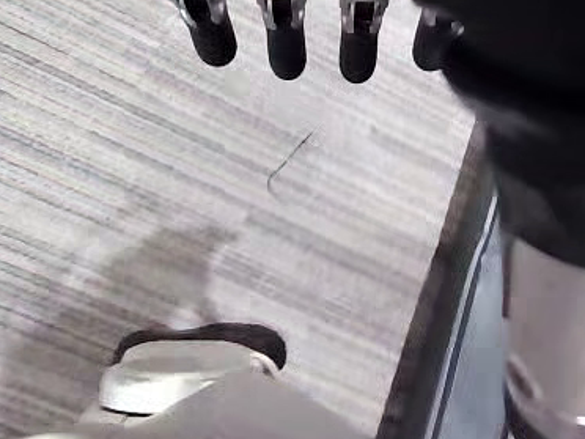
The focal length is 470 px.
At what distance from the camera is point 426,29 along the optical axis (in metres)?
0.169

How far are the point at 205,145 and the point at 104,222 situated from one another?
0.148 metres

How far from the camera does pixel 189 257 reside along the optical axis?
1.924ft

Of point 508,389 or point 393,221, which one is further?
point 393,221

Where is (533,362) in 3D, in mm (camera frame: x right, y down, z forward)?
(48, 28, 93)

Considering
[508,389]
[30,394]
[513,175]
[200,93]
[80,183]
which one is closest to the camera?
[513,175]

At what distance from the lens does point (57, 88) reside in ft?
1.937

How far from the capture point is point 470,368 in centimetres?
48.7

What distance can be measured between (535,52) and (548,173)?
0.058ft

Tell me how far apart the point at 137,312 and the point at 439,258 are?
0.386m

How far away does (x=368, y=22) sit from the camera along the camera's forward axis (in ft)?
0.509

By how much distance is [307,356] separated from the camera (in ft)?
1.930

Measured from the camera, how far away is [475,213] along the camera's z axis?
1.888ft

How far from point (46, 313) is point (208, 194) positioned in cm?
21.3

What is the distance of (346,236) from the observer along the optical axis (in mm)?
627

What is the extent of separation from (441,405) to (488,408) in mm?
51

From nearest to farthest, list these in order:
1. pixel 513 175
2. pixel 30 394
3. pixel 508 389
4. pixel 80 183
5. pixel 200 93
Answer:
pixel 513 175
pixel 508 389
pixel 30 394
pixel 80 183
pixel 200 93

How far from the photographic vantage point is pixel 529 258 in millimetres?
80

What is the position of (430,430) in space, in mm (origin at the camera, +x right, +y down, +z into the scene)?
(133, 202, 464)

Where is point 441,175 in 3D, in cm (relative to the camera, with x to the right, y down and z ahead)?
(21.6, -6.4, 67.1)

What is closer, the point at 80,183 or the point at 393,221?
the point at 80,183

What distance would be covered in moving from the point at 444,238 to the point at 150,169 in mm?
398

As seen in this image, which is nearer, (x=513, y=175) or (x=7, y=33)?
(x=513, y=175)
